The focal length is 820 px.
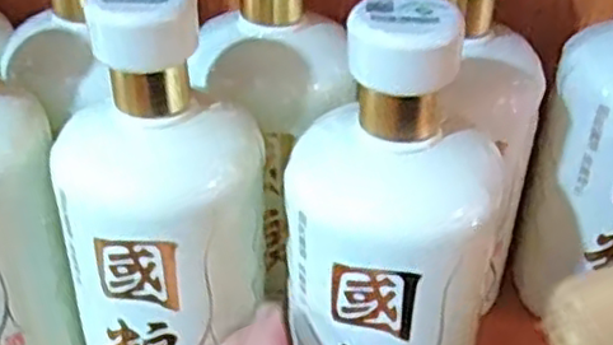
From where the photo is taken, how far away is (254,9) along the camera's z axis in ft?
1.163

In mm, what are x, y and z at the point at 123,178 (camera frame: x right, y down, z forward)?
(-65, 2, 291)

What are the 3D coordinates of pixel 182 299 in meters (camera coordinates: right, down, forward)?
(-0.047, 0.048, 0.308)

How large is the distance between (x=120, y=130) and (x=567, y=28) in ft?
0.744

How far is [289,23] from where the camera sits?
360 mm

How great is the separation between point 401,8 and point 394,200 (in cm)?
6.5

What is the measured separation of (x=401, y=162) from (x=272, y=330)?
0.251ft

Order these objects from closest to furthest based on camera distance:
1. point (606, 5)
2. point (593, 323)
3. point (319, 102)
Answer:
point (593, 323)
point (319, 102)
point (606, 5)

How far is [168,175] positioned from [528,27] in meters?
0.201

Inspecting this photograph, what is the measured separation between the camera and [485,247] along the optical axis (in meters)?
0.312

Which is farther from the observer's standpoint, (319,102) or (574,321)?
(319,102)

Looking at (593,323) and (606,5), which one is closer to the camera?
(593,323)

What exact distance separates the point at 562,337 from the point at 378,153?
0.102m

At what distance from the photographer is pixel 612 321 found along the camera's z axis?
0.291 m

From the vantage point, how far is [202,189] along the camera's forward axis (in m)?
0.296

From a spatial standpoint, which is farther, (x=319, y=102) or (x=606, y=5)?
(x=606, y=5)

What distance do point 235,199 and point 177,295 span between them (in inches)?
1.69

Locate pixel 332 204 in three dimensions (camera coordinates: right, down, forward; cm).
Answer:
(0.9, 1.1, 28.6)

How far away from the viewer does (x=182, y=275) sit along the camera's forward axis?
11.86 inches

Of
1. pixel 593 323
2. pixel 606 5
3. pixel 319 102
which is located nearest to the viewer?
pixel 593 323

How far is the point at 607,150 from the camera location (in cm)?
35.5

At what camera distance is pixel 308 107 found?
344mm

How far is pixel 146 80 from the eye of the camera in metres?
0.291
